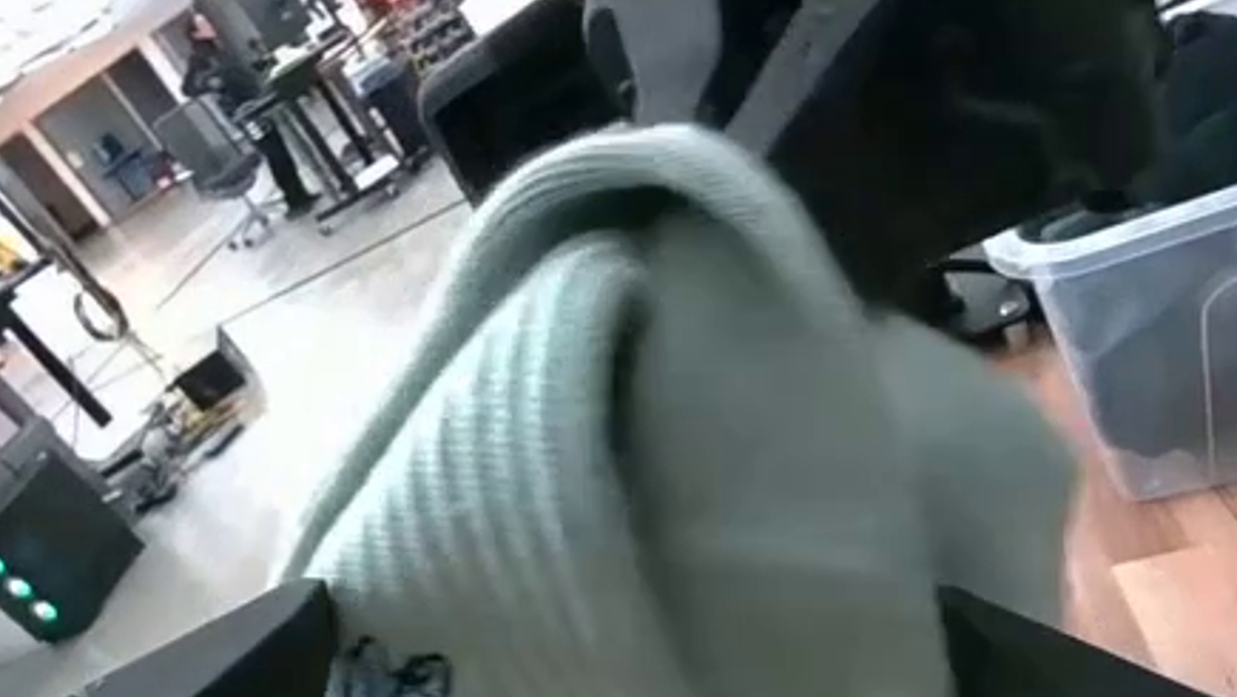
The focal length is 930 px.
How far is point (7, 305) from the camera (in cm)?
378.0
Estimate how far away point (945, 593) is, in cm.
10.3
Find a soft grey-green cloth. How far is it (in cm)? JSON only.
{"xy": [683, 465], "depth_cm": 9.4}
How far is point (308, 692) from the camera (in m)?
0.096
